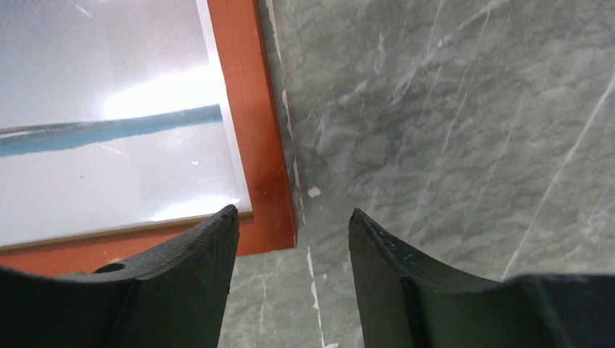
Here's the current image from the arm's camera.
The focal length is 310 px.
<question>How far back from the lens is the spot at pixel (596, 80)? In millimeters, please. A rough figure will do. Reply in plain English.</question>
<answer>Maybe 168 mm.</answer>
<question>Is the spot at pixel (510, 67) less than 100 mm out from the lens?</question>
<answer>no</answer>
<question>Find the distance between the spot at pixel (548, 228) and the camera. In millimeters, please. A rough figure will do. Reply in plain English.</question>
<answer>Depth: 198 mm.</answer>
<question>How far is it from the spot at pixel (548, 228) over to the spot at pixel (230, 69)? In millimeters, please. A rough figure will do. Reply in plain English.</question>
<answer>Approximately 214 mm.</answer>
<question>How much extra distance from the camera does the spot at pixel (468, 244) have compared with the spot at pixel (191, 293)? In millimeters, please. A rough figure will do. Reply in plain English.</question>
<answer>114 mm.</answer>
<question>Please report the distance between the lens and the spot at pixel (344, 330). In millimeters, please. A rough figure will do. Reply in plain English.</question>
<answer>223 mm from the camera.</answer>
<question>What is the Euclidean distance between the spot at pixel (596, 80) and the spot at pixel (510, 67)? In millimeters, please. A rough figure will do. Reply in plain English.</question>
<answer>It's about 49 mm.</answer>
